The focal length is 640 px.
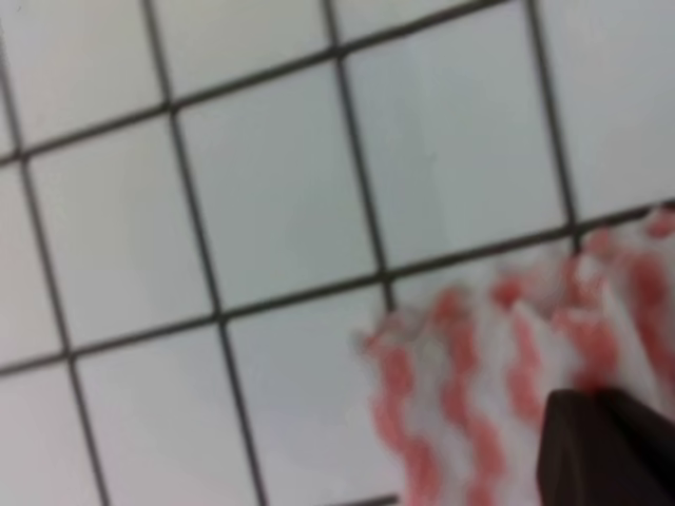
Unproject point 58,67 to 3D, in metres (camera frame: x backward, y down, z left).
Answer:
(-0.152, -0.048, 0.063)

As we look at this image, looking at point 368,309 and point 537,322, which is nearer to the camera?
point 537,322

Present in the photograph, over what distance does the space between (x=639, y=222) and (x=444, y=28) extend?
55 millimetres

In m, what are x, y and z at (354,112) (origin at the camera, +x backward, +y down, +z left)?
(-0.138, -0.034, -0.006)

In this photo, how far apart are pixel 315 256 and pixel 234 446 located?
49mm

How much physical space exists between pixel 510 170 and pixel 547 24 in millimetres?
29

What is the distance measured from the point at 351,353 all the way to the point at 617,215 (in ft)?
0.20

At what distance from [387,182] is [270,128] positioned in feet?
0.10

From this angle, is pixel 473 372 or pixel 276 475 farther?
pixel 276 475

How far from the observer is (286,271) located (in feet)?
0.47

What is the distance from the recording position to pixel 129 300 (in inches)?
6.03

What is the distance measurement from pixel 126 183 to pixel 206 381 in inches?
1.96

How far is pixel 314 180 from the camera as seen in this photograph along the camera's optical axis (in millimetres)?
141

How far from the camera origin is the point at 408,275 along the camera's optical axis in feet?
0.46

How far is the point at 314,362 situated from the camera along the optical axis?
5.70 inches

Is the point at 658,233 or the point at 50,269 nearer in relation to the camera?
the point at 658,233

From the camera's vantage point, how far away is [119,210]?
5.97 inches

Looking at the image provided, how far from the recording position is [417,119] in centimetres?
13.6

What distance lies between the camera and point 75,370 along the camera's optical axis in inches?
6.19

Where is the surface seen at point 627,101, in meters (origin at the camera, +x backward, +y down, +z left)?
(-0.127, -0.034, -0.059)

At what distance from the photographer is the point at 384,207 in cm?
13.9
